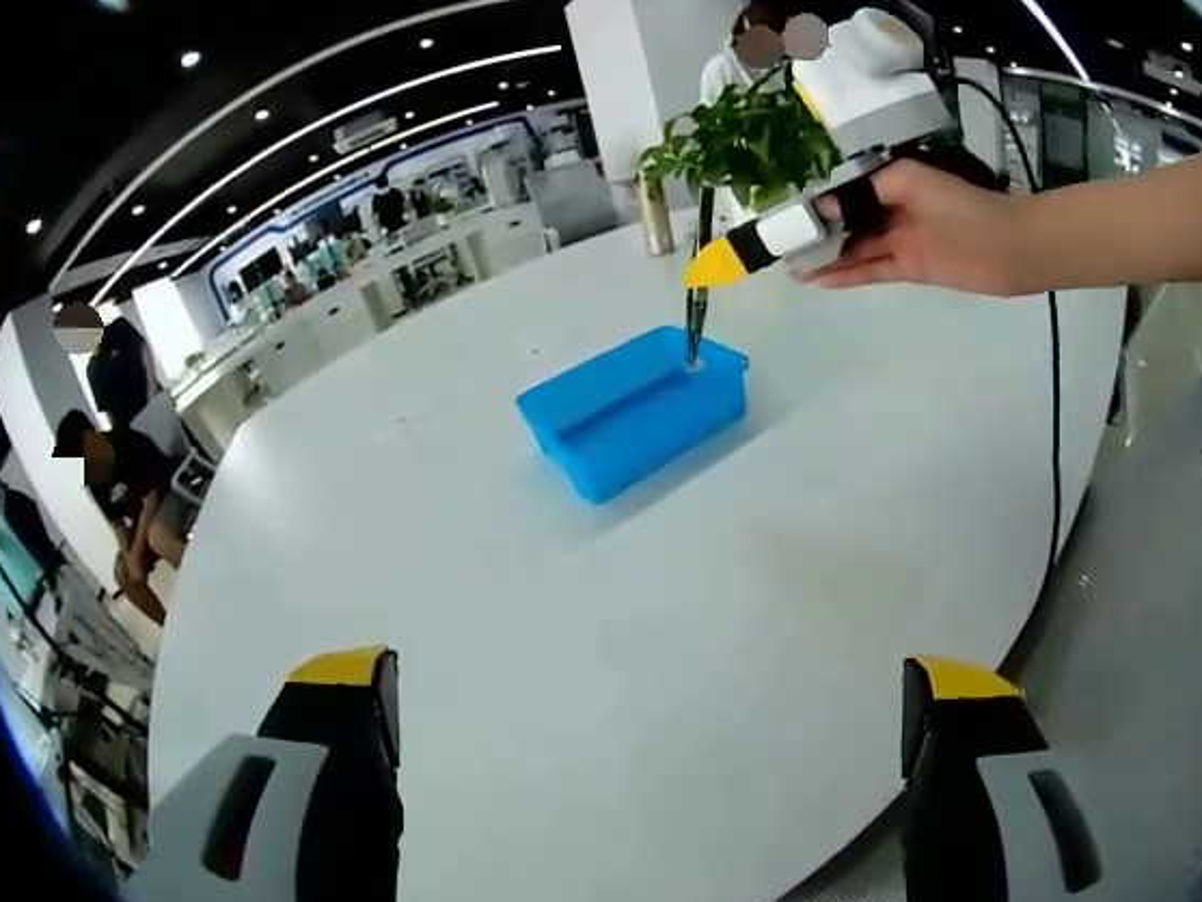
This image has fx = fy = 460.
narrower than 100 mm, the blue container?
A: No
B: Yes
A
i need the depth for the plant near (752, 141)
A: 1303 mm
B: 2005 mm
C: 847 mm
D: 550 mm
D
